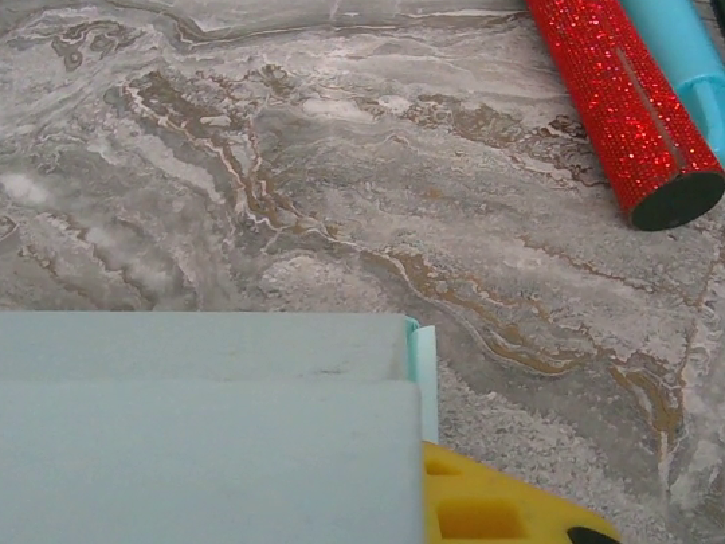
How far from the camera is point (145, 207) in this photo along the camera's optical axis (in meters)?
0.249

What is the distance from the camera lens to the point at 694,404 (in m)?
0.177

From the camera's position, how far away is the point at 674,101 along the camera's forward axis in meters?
0.206

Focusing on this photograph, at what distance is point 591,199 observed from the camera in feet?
0.754

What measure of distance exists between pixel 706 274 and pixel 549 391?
86 mm

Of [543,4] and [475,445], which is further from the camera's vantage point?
[543,4]

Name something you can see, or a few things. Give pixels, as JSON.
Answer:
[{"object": "box", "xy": [188, 464]}]

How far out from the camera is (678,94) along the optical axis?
0.746 ft

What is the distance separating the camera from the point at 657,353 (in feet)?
0.617

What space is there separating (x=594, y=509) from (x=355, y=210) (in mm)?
150

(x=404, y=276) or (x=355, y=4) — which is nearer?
(x=404, y=276)

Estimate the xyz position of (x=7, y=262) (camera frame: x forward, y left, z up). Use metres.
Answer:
(0.238, 0.156, 0.004)

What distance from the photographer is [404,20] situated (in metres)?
0.315

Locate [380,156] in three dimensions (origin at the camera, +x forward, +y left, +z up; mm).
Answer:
(255, -9, 56)

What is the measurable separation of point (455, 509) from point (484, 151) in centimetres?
20.8

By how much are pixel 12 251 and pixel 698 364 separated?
0.945 feet

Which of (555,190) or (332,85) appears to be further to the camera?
(332,85)

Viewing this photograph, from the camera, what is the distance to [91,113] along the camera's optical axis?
11.41 inches
